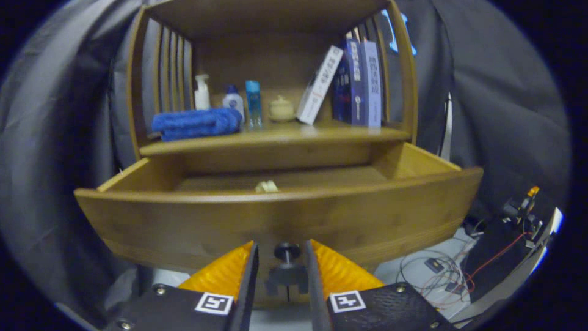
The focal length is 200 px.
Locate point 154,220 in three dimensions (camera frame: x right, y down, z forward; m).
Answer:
(-0.119, 0.054, 0.135)

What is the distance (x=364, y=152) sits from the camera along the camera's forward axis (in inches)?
18.90

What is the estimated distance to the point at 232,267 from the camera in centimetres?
9.9

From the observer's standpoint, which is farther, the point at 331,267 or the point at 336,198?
the point at 336,198

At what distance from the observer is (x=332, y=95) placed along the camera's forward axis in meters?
0.599

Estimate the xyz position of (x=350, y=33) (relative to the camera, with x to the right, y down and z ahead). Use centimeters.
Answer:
(20.1, -52.3, 52.5)

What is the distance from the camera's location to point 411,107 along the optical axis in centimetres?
33.1

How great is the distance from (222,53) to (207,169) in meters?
0.459

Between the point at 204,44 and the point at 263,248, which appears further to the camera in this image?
the point at 204,44

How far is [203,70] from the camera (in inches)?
22.01

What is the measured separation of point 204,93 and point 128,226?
508 mm

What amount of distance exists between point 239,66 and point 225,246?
2.100 feet

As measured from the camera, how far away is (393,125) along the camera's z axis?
0.405 meters

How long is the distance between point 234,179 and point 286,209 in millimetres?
318

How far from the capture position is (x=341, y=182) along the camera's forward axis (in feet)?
1.333

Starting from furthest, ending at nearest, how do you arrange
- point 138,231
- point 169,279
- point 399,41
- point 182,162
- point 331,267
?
point 169,279 > point 182,162 > point 399,41 > point 138,231 > point 331,267

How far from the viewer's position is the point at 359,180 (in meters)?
0.407
